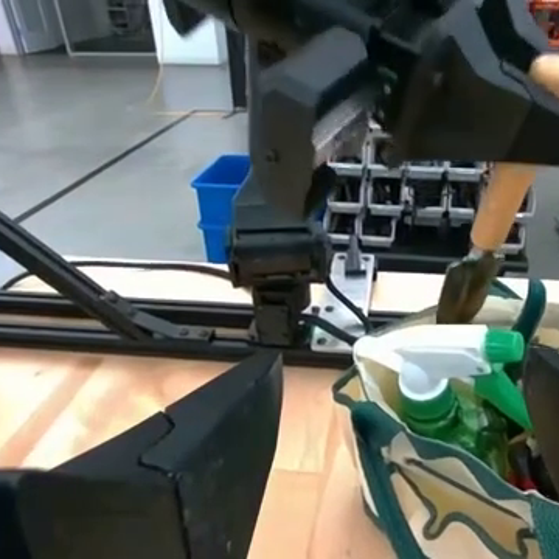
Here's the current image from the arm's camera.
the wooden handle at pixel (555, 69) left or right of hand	right
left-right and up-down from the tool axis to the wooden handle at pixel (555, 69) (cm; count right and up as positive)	(6, 7)
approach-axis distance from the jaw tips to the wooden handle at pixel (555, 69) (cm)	10
